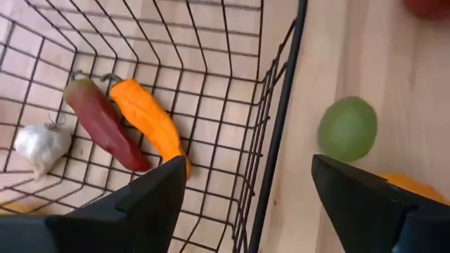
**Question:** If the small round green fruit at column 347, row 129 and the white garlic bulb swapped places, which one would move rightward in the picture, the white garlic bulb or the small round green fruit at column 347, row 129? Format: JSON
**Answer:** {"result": "the white garlic bulb"}

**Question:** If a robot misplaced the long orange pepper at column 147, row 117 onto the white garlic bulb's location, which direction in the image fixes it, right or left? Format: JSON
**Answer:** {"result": "right"}

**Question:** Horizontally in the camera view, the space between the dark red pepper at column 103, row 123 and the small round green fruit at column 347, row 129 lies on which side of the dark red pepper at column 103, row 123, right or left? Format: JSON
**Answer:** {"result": "right"}

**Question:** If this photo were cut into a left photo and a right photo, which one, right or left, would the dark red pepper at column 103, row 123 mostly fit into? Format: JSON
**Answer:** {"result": "left"}

